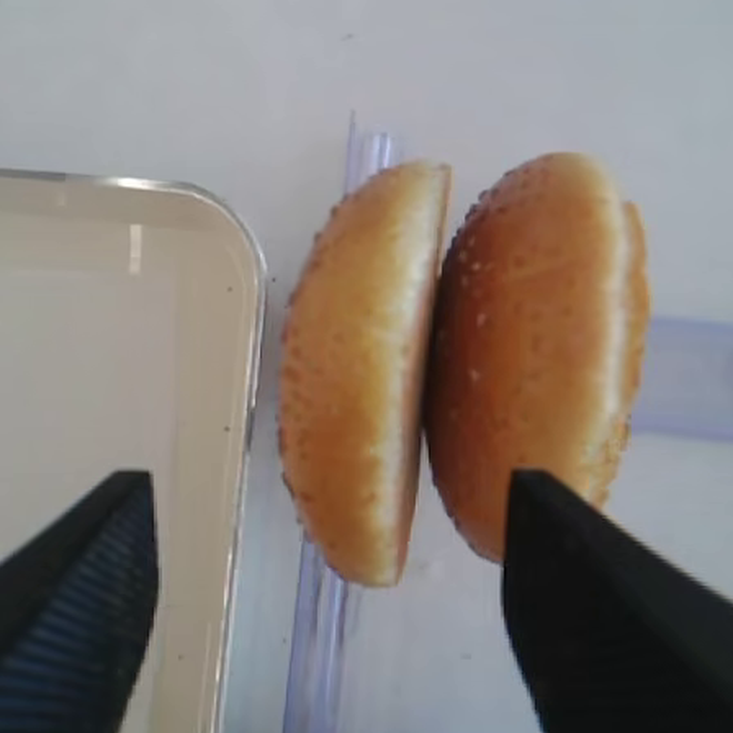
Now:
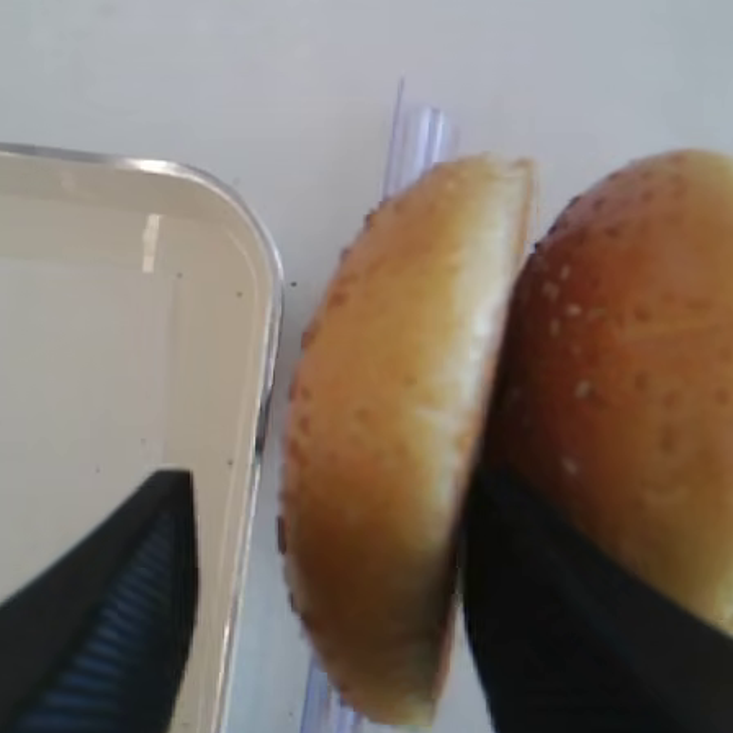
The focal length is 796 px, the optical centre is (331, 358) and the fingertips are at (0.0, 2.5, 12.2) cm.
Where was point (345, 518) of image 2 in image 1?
[329, 410]
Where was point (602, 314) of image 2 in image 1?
[494, 266]
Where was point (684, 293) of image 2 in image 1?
[545, 245]
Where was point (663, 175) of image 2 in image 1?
[536, 170]
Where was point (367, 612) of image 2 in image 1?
[345, 474]
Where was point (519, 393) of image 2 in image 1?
[443, 333]
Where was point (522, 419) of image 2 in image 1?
[445, 352]
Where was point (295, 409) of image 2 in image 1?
[288, 346]
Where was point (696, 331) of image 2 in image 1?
[551, 269]
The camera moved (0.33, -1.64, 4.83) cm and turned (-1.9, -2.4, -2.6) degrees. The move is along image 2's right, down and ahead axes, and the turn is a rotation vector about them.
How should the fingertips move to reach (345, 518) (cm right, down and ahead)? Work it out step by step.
In image 1: (329, 410)
Lens distortion: small
Without the rotation = (329, 410) rotated by (1.9, 2.4, 2.6) degrees = (361, 384)
Disparity in y = 384 − 518 = -134 px
Pixels from centre = 384 − 358 = 26 px
Depth = (focal length × move down − pixels from centre × move ahead) / disparity = (796 × (-1.64) − 26 × 4.83) / (-134) = (-1305.44 − 125.58) / (-134) = -1431.02 / (-134) = 10.7 cm
Right of the camera = (x − centre x) × depth / focal length = (345 − 331) × 10.7 / 796 = 0.2 cm
Down from the camera = (y − centre y) × depth / focal length = (518 − 358) × 10.7 / 796 = 2.2 cm
Offset = (right, down, depth) − fingertips = (0.2, 2.2, 10.7) − (0.0, 2.5, 12.2) = (0.2, -0.3, -1.5) cm
Between the fingers? yes
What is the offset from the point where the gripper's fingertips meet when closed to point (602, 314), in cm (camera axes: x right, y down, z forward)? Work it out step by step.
In image 1: (494, 266)
Lens distortion: small
Without the rotation = (494, 266) rotated by (1.9, 2.4, 2.6) degrees = (535, 246)
Disparity in y = 246 − 314 = -68 px
Pixels from centre = 246 − 358 = -112 px
Depth = (focal length × move down − pixels from centre × move ahead) / disparity = (796 × (-1.64) − (-112) × 4.83) / (-68) = (-1305.44 − (-540.96)) / (-68) = -764.48 / (-68) = 11.2 cm
Right of the camera = (x − centre x) × depth / focal length = (602 − 331) × 11.2 / 796 = 3.8 cm
Down from the camera = (y − centre y) × depth / focal length = (314 − 358) × 11.2 / 796 = -0.6 cm
Offset = (right, down, depth) − fingertips = (3.8, -0.6, 11.2) − (0.0, 2.5, 12.2) = (3.8, -3.1, -1.0) cm
Between the fingers? no
